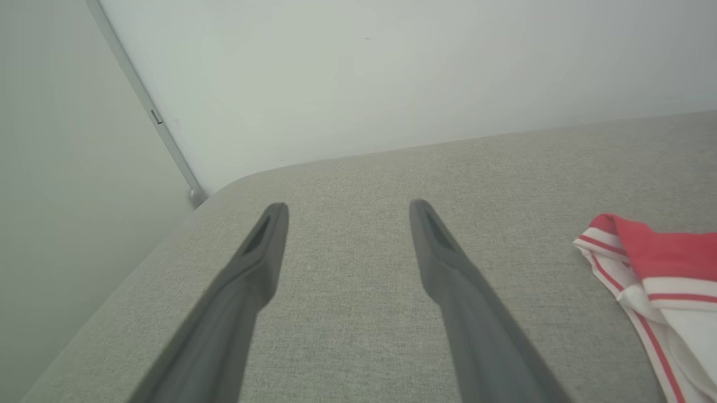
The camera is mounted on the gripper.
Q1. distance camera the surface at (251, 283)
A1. I'd say 3.3 in.

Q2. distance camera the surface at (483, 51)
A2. I'd say 22.0 in.

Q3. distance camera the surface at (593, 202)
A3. I'd say 10.8 in.

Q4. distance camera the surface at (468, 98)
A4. I'd say 24.1 in.

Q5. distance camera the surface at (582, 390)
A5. I'd say 6.6 in.

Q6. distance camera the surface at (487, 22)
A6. I'd say 20.9 in.

